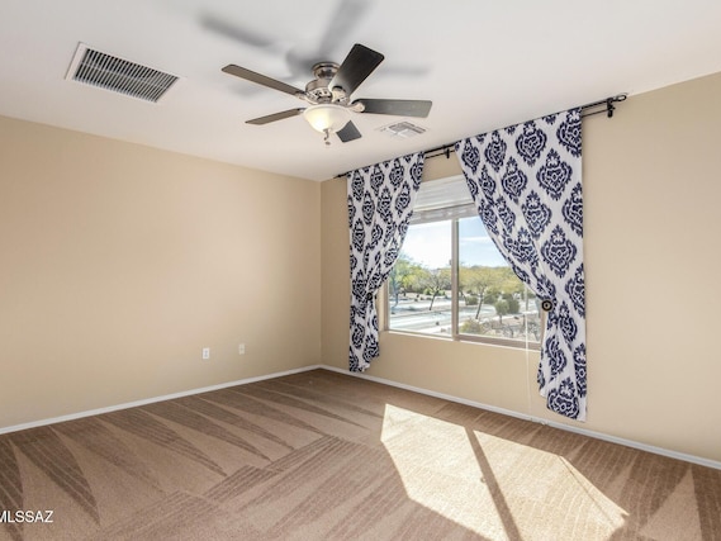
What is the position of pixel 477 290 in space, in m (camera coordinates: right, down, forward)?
(1.13, 0.20, 3.96)

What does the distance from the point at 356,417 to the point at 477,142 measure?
107 inches

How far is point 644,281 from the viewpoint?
295 centimetres

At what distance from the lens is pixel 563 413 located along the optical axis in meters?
3.27

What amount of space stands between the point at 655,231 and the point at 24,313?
489 cm

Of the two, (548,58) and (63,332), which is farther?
(63,332)

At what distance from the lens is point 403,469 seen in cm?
263

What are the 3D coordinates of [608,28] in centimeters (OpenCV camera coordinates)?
(130, -127, 215)

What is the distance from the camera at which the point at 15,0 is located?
183cm

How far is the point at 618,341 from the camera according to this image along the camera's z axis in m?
3.04

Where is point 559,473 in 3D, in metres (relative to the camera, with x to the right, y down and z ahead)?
(1.27, 1.29, 2.61)

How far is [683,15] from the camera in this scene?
206 cm

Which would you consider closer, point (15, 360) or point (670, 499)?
point (670, 499)

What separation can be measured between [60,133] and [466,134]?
3574 millimetres

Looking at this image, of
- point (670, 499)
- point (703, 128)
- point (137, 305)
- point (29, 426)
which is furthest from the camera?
point (137, 305)

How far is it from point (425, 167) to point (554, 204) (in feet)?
4.55

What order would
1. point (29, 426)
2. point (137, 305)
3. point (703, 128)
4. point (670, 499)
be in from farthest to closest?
point (137, 305)
point (29, 426)
point (703, 128)
point (670, 499)

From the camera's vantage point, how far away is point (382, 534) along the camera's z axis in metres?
1.99

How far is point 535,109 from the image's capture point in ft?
10.4

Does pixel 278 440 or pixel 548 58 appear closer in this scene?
pixel 548 58

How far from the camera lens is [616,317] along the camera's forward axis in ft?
10.0

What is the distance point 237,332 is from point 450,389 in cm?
242

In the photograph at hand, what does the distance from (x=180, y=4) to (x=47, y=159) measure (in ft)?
7.68
